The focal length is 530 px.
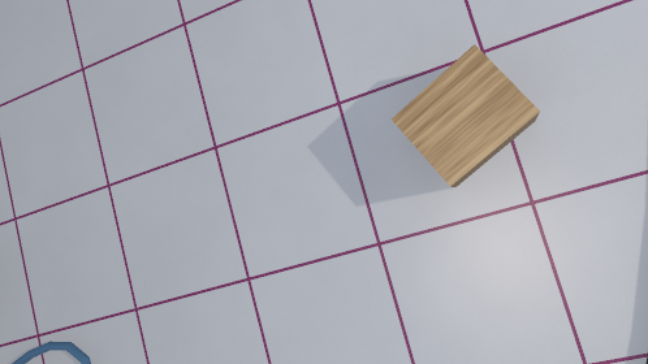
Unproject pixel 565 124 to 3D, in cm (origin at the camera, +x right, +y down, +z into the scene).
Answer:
(8.8, -2.1, 19.0)

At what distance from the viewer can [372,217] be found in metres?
0.212

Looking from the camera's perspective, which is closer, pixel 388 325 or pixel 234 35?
pixel 388 325

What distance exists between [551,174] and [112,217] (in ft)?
0.638

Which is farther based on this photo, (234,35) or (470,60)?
(234,35)

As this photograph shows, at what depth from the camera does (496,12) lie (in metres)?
0.199

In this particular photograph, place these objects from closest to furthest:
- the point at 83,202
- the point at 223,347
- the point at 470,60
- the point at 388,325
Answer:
the point at 470,60 < the point at 388,325 < the point at 223,347 < the point at 83,202

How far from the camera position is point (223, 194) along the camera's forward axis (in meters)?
0.234

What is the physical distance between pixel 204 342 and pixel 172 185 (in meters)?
0.072

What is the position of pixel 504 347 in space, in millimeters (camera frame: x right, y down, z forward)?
(67, 61, 196)

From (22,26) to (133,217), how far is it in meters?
0.121

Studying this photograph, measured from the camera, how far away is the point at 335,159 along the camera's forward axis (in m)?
0.218

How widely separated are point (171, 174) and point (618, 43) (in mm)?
190

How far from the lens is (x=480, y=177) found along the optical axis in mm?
199

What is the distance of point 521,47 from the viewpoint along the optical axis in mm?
196

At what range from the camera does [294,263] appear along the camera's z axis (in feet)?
0.730

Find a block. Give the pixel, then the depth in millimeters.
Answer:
(466, 116), 177 millimeters

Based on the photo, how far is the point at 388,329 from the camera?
209 mm
